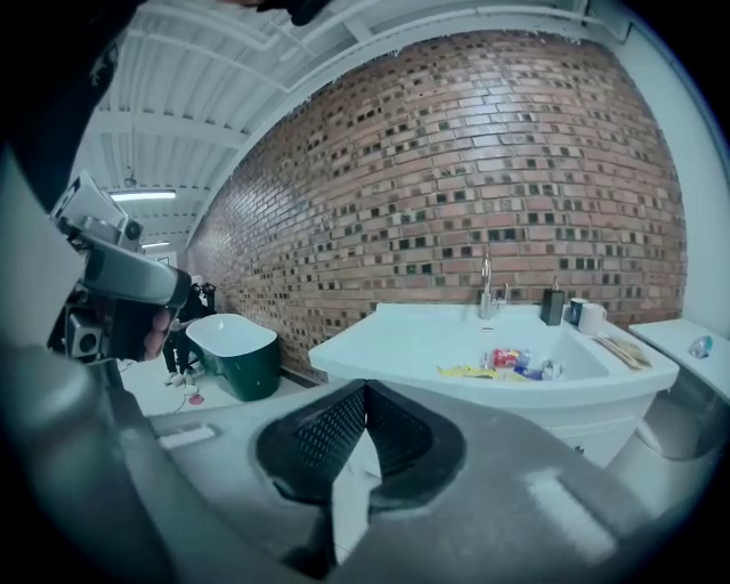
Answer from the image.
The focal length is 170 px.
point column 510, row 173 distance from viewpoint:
50 centimeters.
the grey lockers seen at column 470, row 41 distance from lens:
Can't see any grey lockers.
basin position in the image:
column 478, row 342
